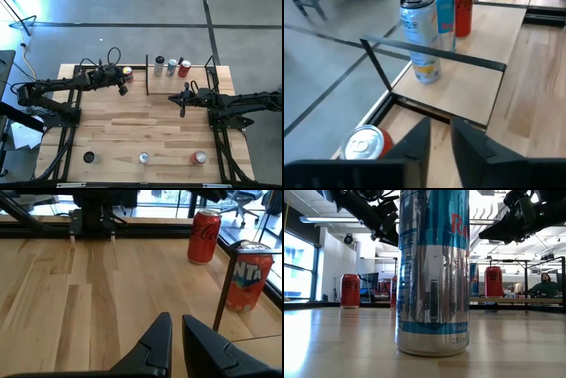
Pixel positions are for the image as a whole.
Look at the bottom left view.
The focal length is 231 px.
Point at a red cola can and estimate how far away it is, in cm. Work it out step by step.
Location: (204, 236)
Edge pixels: (198, 264), (209, 209)
Size in pixels = √((209 − 198)² + (264 − 209)²) = 56 px
Real size ≈ 13.3 cm
Depth = focal length × real size ÷ size in pixels = 231 × 13.3 ÷ 56 = 54.9 cm
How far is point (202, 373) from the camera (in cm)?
7.3
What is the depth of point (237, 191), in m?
3.474
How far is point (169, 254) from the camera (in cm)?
61.2
